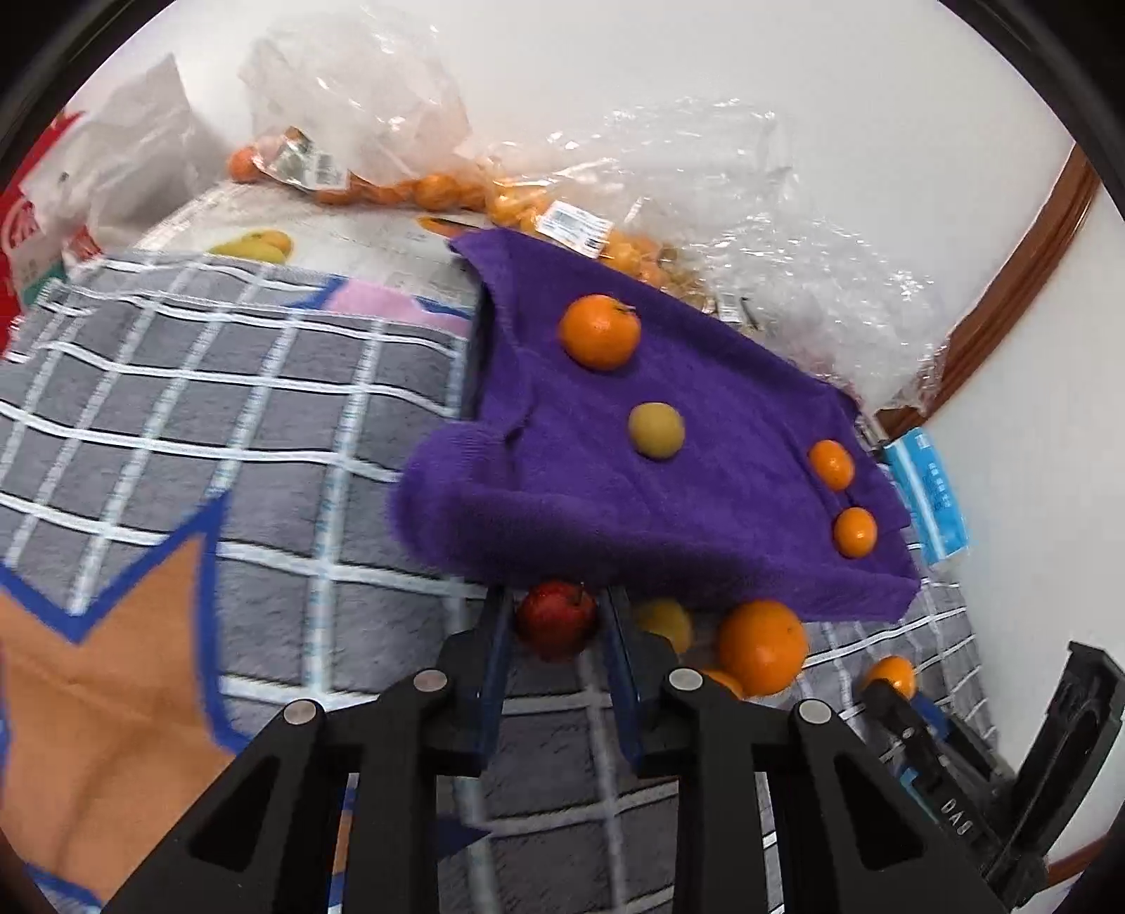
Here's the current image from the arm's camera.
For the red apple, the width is 0.02 m.
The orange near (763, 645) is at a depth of 0.14 m.
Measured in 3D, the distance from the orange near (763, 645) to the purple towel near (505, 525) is 0.11 m.
